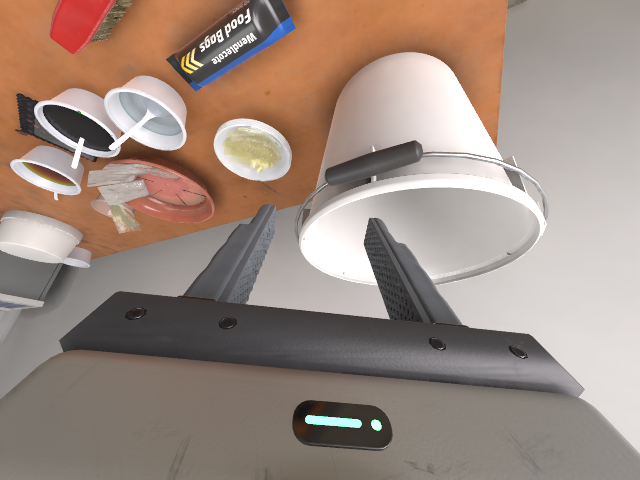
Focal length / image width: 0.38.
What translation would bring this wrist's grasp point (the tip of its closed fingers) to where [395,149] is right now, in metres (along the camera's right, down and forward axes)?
(0.062, -0.064, 0.009)

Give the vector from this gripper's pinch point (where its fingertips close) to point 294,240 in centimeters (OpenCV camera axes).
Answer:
(-8.9, 1.3, 68.6)

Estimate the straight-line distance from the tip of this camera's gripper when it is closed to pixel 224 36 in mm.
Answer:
288

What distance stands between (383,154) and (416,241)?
0.283m

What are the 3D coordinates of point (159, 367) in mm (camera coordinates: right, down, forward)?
(-34, 27, 55)

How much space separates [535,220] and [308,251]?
0.872ft

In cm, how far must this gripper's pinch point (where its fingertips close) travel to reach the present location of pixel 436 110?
19.3

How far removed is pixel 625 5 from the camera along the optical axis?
2.271 feet

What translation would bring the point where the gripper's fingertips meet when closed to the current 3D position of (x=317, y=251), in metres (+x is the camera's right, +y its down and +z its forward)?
(-0.005, 0.029, 0.189)

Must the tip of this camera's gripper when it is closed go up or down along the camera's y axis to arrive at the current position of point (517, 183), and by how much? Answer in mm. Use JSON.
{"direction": "up", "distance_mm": 41}

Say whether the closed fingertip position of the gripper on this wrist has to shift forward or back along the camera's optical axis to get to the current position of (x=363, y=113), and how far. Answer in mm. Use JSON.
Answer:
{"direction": "forward", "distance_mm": 106}

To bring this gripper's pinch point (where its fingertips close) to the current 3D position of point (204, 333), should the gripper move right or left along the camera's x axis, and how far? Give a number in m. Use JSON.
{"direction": "left", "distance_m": 0.030}

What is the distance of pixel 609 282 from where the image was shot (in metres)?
0.475

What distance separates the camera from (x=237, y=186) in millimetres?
661

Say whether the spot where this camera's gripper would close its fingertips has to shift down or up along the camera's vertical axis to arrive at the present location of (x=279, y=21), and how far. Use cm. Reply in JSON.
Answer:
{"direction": "up", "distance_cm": 25.9}

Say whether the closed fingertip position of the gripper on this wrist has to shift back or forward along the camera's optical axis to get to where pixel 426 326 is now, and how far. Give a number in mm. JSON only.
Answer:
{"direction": "back", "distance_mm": 128}

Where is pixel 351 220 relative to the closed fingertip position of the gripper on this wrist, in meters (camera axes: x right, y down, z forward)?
(0.057, -0.024, 0.270)

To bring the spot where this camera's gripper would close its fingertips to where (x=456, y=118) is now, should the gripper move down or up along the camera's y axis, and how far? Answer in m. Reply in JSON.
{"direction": "up", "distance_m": 0.118}

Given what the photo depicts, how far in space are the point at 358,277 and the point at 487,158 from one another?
284mm

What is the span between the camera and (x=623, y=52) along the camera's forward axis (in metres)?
0.641
